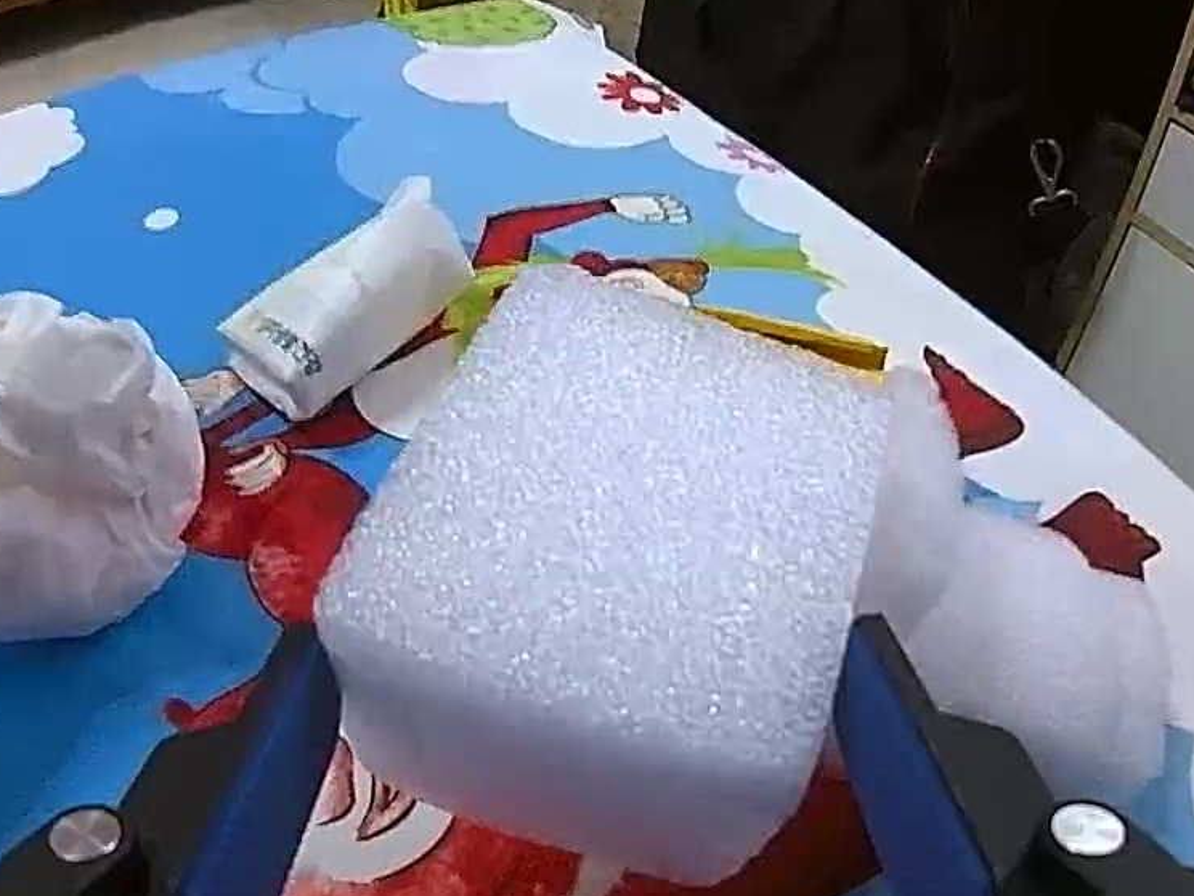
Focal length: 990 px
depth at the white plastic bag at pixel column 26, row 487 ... 0.169 metres
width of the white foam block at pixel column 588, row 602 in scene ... 0.059 metres
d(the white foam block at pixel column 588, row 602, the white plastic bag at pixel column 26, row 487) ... 0.123 metres
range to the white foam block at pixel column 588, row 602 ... 0.111 metres
